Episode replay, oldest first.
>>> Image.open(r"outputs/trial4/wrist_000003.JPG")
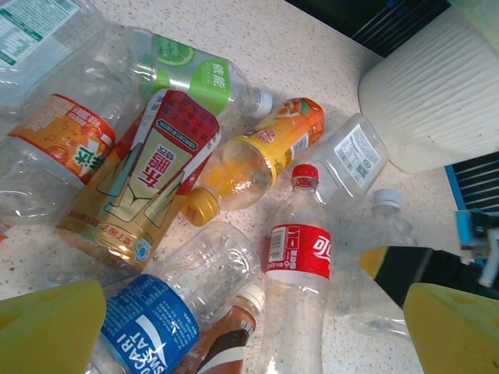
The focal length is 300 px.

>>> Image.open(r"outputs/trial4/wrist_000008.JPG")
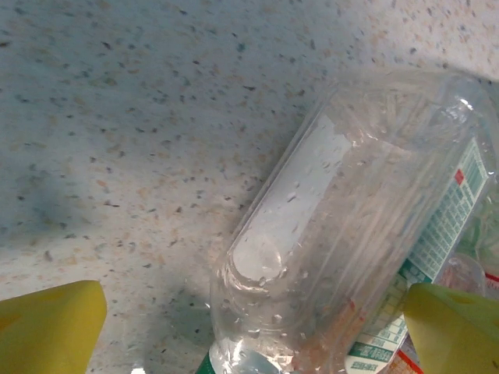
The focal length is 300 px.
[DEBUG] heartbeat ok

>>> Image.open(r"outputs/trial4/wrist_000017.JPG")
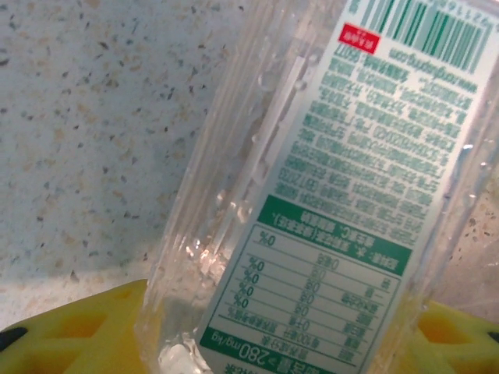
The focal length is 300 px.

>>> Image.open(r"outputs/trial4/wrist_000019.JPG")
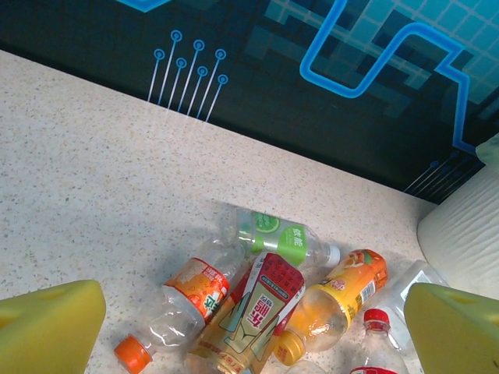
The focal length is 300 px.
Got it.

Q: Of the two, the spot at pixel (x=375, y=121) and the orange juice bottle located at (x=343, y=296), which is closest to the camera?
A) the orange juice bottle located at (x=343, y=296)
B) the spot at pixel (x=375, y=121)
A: A
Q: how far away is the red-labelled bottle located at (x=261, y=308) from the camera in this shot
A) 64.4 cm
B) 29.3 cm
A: B
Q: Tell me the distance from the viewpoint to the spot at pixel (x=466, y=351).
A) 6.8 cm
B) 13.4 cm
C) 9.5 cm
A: A
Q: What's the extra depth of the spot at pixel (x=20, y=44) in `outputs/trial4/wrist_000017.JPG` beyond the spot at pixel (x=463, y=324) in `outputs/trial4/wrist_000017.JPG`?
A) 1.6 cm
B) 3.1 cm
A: B
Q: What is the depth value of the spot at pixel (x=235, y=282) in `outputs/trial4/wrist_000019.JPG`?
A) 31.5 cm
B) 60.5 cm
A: A
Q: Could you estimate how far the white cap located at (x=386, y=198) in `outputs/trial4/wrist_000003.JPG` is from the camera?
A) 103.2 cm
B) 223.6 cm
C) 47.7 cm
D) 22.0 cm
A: C
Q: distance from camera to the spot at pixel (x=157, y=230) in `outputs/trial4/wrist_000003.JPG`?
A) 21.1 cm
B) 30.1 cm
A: A
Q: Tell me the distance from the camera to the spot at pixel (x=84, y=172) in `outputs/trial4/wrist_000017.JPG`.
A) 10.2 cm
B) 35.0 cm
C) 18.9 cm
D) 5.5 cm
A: A
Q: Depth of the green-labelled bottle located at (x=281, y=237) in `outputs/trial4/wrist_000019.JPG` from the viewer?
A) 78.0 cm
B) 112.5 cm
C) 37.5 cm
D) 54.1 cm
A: C
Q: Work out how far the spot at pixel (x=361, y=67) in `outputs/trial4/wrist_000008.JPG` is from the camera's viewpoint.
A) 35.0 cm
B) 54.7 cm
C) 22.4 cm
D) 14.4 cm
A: D
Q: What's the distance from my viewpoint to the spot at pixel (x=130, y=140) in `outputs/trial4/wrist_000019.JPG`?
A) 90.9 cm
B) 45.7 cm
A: B
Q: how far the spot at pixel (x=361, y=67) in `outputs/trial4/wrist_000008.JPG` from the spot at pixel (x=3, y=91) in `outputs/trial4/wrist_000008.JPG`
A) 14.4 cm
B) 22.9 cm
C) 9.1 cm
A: A
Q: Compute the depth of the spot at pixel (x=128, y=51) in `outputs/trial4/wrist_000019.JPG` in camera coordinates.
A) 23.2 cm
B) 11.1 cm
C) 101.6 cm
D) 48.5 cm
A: D
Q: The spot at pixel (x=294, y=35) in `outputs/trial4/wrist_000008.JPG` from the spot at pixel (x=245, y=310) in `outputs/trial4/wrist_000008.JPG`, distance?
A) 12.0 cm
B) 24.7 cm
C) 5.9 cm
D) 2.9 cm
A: A
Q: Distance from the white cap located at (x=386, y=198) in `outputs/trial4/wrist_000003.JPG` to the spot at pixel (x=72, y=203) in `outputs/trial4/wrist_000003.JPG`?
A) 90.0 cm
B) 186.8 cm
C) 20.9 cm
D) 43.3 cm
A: D
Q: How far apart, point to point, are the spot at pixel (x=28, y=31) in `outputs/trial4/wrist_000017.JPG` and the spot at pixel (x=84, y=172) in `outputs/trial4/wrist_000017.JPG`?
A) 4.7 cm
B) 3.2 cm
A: A
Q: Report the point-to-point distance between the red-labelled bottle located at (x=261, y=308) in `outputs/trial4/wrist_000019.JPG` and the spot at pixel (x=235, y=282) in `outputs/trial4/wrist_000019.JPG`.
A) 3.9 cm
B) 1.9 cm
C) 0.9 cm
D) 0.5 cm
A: A
